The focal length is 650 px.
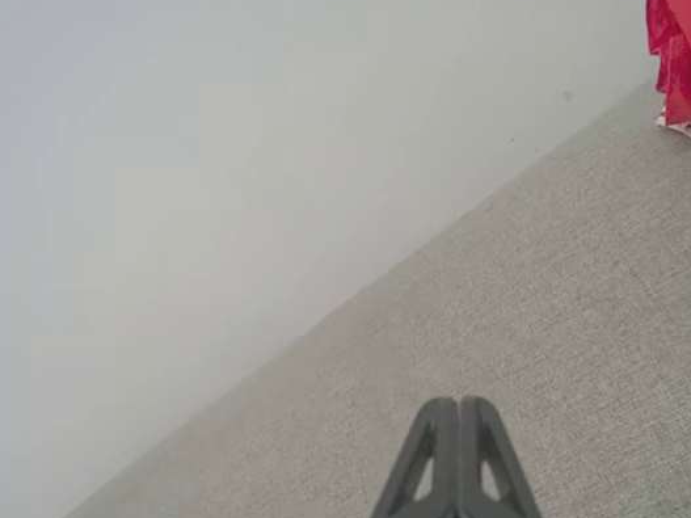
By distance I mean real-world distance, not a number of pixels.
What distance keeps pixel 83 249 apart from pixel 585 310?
553mm

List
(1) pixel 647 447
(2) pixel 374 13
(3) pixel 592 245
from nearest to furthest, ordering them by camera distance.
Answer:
1. (1) pixel 647 447
2. (3) pixel 592 245
3. (2) pixel 374 13

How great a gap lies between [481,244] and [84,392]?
1.857 feet

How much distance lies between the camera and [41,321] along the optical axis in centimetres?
72.5

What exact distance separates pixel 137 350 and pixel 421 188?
358mm

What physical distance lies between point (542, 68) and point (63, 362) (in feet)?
1.921

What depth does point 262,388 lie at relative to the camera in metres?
0.445

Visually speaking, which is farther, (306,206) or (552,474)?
(306,206)

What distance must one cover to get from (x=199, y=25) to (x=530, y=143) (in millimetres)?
313

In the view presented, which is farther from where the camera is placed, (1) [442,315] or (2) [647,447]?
(1) [442,315]

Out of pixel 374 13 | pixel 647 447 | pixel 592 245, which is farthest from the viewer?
pixel 374 13

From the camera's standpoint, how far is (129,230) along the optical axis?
67.5 cm

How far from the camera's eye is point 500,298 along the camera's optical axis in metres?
0.314

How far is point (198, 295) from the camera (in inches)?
27.87

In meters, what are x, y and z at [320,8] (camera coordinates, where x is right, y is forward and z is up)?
(-0.020, 0.575, 0.212)

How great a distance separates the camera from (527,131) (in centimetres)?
61.5

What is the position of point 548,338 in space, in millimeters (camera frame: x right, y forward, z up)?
(86, 265, -34)

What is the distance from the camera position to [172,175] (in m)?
0.648

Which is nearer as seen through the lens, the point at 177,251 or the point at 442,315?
the point at 442,315

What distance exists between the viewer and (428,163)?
63.5cm

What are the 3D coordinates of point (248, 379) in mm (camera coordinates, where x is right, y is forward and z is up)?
(-70, 484, -89)

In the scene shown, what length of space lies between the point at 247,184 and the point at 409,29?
21.1 cm

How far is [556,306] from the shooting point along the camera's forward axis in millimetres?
277
